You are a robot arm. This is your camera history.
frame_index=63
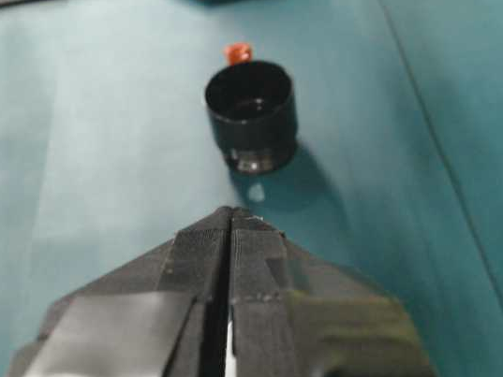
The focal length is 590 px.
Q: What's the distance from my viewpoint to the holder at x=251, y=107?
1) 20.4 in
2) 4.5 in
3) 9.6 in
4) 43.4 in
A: 1
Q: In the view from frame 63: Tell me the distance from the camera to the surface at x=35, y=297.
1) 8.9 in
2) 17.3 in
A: 2
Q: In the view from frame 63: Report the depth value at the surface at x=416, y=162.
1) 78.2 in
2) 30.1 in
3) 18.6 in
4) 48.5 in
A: 3
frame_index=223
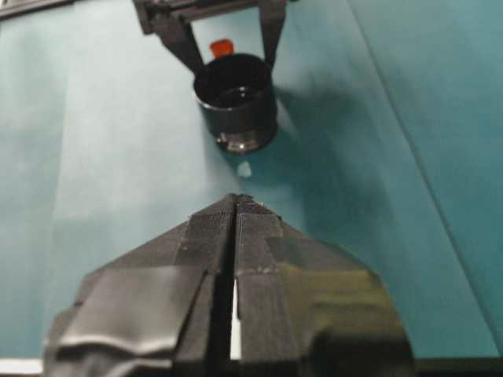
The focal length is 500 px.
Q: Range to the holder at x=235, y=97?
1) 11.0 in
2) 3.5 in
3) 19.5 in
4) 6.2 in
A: 3
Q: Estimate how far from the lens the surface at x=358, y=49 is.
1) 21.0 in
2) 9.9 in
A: 1
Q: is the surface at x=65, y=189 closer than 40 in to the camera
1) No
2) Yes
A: 2
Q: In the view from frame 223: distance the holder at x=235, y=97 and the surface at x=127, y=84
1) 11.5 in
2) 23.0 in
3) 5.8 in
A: 3
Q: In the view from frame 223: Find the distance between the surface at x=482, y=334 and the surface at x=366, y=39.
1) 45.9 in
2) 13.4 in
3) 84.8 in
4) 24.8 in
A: 2
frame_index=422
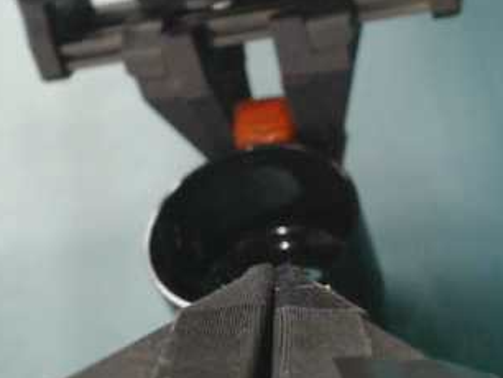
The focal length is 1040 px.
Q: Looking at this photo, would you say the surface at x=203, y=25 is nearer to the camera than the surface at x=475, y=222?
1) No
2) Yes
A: 2
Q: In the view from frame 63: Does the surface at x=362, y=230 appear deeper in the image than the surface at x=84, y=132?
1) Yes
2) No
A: 2
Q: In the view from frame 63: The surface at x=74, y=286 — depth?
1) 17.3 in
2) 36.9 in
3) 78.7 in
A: 1
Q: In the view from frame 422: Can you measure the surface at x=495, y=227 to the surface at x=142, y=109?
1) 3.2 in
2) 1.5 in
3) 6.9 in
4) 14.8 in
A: 3
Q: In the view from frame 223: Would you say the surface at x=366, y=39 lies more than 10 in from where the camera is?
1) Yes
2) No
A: 1
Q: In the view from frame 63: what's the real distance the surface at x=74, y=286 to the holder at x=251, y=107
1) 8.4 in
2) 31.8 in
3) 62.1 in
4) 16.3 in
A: 1
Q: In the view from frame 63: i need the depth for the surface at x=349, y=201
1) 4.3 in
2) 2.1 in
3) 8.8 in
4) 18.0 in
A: 4
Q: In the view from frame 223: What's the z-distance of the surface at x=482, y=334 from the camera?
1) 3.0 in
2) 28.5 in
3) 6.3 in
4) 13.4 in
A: 4
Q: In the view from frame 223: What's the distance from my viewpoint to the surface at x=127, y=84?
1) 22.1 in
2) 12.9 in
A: 1
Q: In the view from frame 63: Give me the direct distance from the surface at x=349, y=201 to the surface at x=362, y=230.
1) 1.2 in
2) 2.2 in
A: 1
